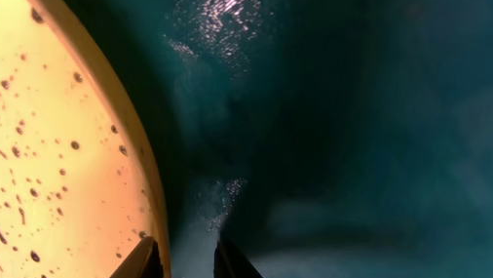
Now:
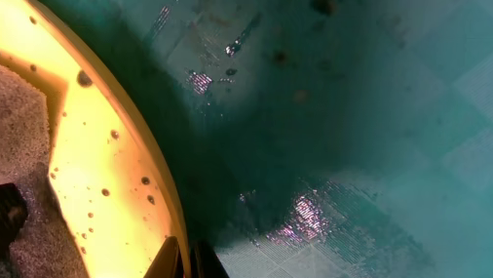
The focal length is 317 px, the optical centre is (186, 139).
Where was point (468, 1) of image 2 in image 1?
out of view
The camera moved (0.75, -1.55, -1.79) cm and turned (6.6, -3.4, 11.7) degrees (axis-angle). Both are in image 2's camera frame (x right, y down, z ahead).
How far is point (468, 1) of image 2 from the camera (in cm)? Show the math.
Match in image 1: out of view, so can't triangulate
Depth ≈ 6.0 cm
